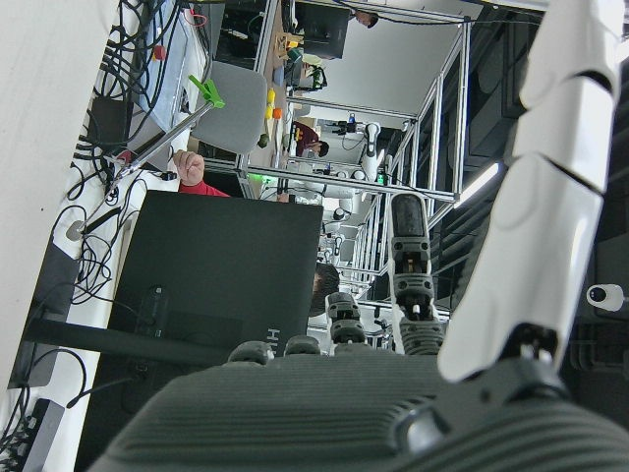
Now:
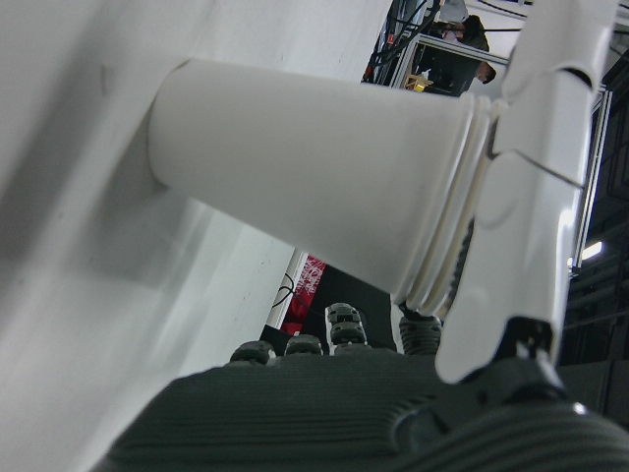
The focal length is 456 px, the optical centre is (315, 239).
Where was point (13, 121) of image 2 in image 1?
out of view
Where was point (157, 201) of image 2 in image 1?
out of view
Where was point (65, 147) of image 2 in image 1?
out of view
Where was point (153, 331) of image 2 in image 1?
out of view
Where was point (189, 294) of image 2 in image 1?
out of view
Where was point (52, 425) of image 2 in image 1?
out of view
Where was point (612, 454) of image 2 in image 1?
on the gripper
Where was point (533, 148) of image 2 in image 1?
moved
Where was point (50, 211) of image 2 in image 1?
out of view
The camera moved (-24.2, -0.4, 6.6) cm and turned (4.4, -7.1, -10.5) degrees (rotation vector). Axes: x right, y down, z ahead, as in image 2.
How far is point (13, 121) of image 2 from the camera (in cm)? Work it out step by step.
Match in image 1: out of view, so can't triangulate
Depth ≈ 11.2 cm
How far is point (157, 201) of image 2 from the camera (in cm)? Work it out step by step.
Match in image 1: out of view, so can't triangulate
Depth ≈ 19.1 cm
